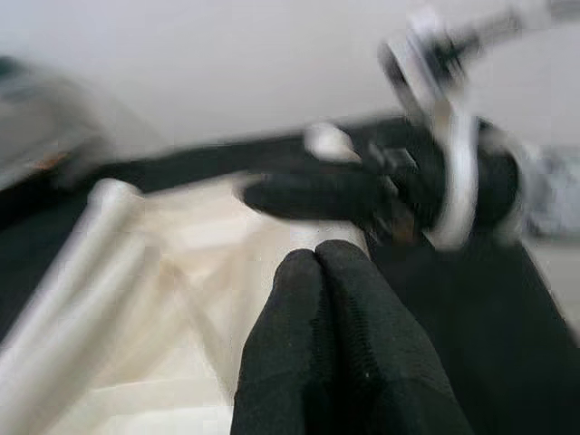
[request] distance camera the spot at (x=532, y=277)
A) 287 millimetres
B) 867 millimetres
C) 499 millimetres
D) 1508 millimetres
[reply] A
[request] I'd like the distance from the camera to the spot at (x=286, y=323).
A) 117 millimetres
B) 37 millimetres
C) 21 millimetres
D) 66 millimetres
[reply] D
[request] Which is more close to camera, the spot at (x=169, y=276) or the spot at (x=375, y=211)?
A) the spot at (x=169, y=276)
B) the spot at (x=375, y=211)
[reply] B
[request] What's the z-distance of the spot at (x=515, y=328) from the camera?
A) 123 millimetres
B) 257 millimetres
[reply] B
